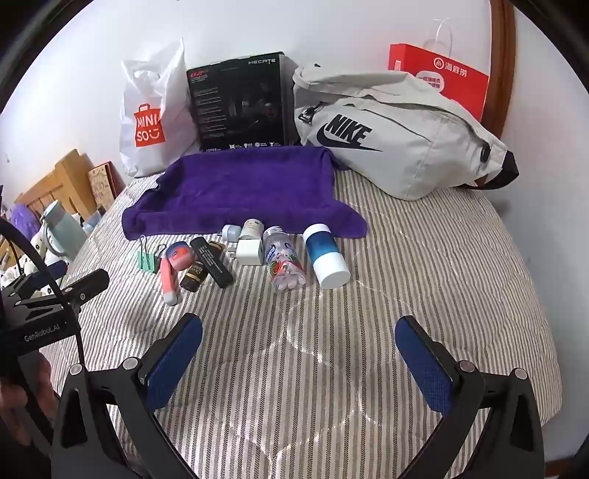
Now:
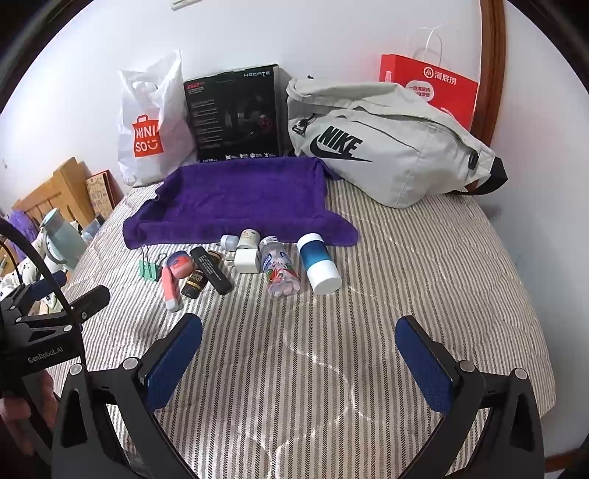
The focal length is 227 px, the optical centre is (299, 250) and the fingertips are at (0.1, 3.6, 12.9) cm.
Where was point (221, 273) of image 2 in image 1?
[222, 265]
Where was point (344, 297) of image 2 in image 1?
[352, 292]
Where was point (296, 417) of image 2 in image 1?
[299, 420]
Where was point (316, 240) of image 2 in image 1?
[323, 230]
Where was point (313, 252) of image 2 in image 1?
[319, 243]
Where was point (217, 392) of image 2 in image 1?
[215, 391]
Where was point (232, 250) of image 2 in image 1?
[234, 240]
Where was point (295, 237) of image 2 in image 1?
[300, 228]
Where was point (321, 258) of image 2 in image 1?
[328, 251]
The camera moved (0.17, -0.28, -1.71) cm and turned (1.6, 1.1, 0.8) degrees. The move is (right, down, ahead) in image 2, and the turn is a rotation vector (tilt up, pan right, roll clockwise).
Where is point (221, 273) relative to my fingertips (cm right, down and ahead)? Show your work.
In image 1: (222, 265)
Lens distortion: small
Corrected for the turn = (222, 265) rotated by (-1.6, -1.1, -0.8) degrees = (217, 273)
Disparity in x = 217 - 221 = -4 px, too small to triangulate
Depth by eye: about 28.5 cm
Right of the camera: about -10.2 cm
Down from the camera: about 3.0 cm
From the fingertips = (right, down, depth) - fingertips = (-10.2, 3.0, 28.5) - (0.1, 3.6, 12.9) = (-10.3, -0.6, 15.6) cm
Between the fingers? no
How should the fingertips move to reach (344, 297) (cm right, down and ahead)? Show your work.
In image 1: (352, 292)
Lens distortion: small
Corrected for the turn = (352, 292) rotated by (-1.6, -1.1, -0.8) degrees = (348, 298)
Disparity in x = 348 - 344 = 4 px, too small to triangulate
Depth by eye: about 26.9 cm
Right of the camera: about 5.5 cm
Down from the camera: about 5.8 cm
From the fingertips = (right, down, depth) - fingertips = (5.5, 5.8, 26.9) - (0.1, 3.6, 12.9) = (5.4, 2.2, 14.0) cm
Between the fingers? no
